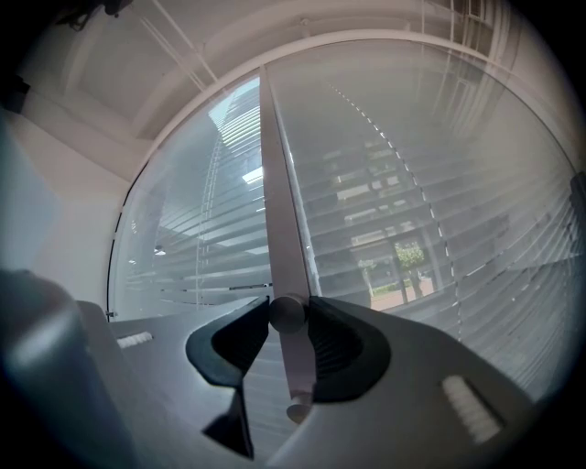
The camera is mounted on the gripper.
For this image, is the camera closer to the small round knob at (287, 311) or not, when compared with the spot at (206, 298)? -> Yes
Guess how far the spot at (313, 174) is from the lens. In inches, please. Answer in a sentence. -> The camera is separated from the spot at (313, 174) by 6 in.
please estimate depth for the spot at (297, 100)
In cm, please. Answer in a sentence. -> The spot at (297, 100) appears at a camera distance of 22 cm.
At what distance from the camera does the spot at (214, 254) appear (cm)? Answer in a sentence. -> The spot at (214, 254) appears at a camera distance of 19 cm.
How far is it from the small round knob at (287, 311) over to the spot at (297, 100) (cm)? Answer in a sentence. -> A string stretched from the small round knob at (287, 311) to the spot at (297, 100) would measure 35 cm.
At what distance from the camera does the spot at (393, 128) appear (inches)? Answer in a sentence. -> The spot at (393, 128) sits 5 in from the camera.
